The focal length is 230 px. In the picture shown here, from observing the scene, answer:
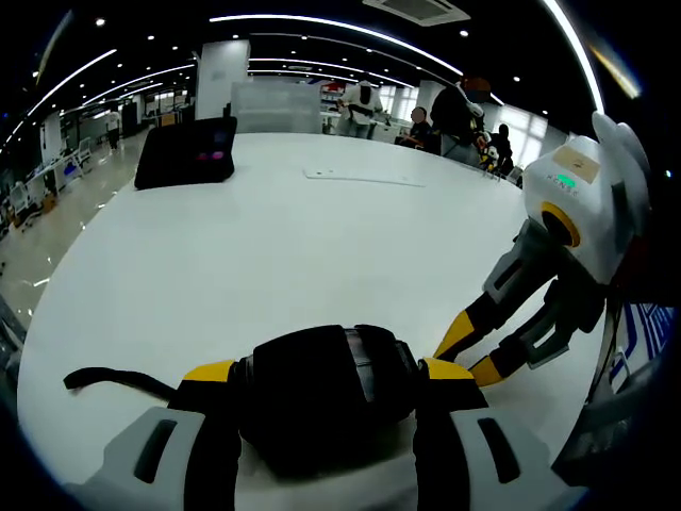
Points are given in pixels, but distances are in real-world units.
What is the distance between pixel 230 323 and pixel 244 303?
0.077ft

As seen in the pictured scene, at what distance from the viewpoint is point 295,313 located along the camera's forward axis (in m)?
0.19

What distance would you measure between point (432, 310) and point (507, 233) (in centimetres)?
40.5

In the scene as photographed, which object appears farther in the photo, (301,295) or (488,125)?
(488,125)

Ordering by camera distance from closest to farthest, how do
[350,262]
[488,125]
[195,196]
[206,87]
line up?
[350,262] → [195,196] → [206,87] → [488,125]

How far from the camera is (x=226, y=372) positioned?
0.271 feet

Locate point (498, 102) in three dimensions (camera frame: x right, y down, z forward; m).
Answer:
(4.437, -4.265, 3.779)

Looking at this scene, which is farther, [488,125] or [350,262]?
[488,125]

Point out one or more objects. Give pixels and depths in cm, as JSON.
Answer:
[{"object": "tape", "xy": [325, 409], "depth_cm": 6.4}]

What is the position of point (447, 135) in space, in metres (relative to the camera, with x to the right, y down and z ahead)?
(0.703, -0.777, 1.140)

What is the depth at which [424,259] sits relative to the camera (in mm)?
282

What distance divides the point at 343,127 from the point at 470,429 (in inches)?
120.94

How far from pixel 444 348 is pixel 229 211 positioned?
318mm

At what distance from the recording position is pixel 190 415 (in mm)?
50

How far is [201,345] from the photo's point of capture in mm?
146

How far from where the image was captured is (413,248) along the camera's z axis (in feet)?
0.98

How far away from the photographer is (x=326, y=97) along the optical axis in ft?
15.60

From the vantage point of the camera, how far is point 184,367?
12.7 cm
